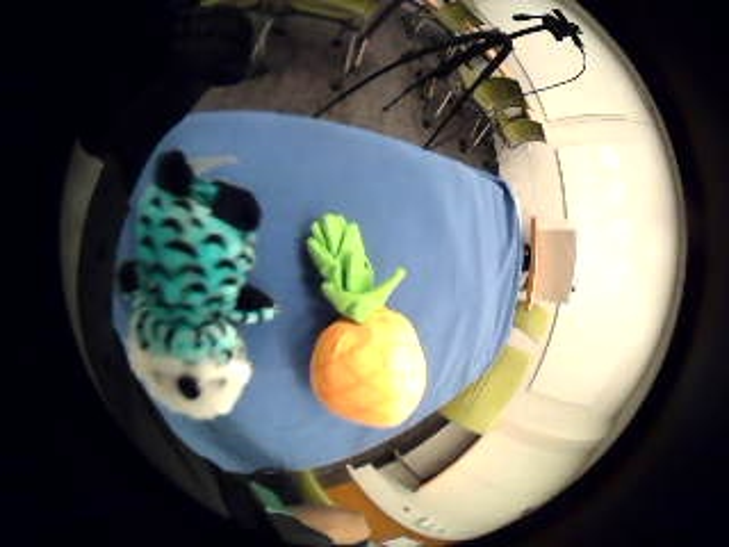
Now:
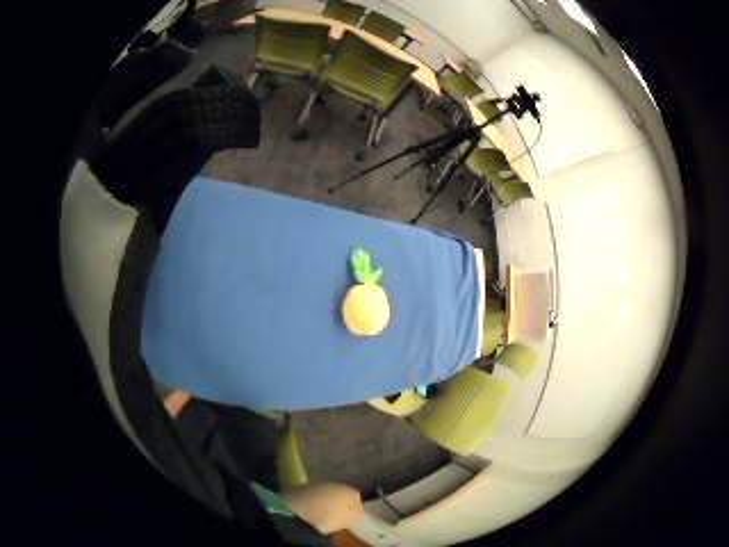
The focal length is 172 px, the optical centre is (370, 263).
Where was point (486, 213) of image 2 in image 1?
[489, 155]
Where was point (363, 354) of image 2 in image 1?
hidden
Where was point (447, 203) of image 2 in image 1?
[449, 141]
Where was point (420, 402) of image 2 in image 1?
hidden
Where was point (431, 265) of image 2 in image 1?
[479, 224]
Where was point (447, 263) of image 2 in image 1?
[495, 218]
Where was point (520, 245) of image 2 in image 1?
[526, 192]
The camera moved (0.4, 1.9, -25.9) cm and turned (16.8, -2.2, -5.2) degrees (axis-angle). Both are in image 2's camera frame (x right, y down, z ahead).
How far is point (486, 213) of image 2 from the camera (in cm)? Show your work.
Same point in image 1: (489, 155)
Lens distortion: too large to triangulate
Estimated depth ~ 239.9 cm
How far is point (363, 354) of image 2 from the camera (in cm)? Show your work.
Same point in image 1: hidden, so can't triangulate
Estimated depth ~ 37.0 cm
